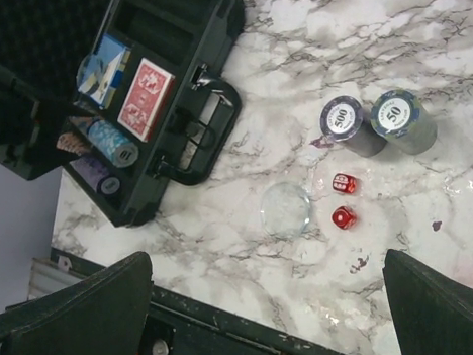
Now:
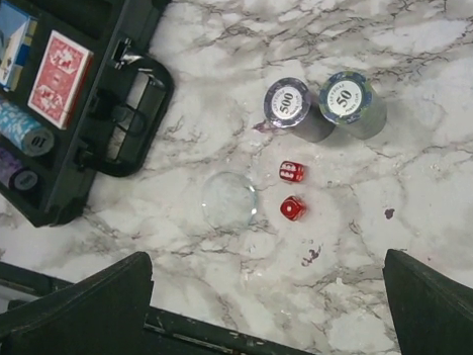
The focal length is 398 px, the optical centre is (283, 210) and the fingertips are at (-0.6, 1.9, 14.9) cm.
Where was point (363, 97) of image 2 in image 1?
[411, 113]
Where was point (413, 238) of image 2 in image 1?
[460, 250]
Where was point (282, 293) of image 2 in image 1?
[330, 298]
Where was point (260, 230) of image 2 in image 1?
[312, 237]
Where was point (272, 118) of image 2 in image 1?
[327, 133]
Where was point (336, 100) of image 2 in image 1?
[386, 116]
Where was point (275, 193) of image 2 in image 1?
[328, 204]
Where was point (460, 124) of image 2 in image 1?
out of view
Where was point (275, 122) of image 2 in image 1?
[329, 136]
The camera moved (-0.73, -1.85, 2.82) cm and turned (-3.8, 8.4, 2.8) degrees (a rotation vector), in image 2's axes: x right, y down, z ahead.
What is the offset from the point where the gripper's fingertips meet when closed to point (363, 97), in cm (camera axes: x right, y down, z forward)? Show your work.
Same point in image 1: (411, 113)
Lens distortion: small, but the point shifts too little to triangulate reliably
Depth ≈ 28.5 cm
Right of the camera = (x - centre x) · depth / focal length = (363 - 283) · 28.5 / 398 = 5.7 cm
Down from the camera = (y - centre y) · depth / focal length = (97 - 210) · 28.5 / 398 = -8.1 cm
Offset = (right, down, depth) - fingertips = (5.7, -8.1, 28.5) - (-0.6, 1.9, 14.9) = (6.3, -10.0, 13.6) cm
If I closed now, would that point be between the fingertips? no
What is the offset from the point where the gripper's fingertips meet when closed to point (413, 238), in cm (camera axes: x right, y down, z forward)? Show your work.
Same point in image 1: (460, 250)
Lens distortion: small
With the camera's turn undone = (460, 250) rotated by (3.8, -8.4, -2.8) degrees = (394, 215)
Parallax in y = 215 - 238 = -23 px
Pixels from centre = 215 - 210 = 5 px
Depth = (focal length · move down - pixels from centre · move ahead) / parallax = (398 · (-1.85) - 5 · 2.82) / (-23) = (-736.3 - 14.1) / (-23) = -750.4 / (-23) = 32.6 cm
Right of the camera ≈ 10.8 cm
Down from the camera ≈ 2.3 cm
Offset = (right, down, depth) - fingertips = (10.8, 2.3, 32.6) - (-0.6, 1.9, 14.9) = (11.4, 0.4, 17.7) cm
If I closed now, would that point be between the fingertips? no
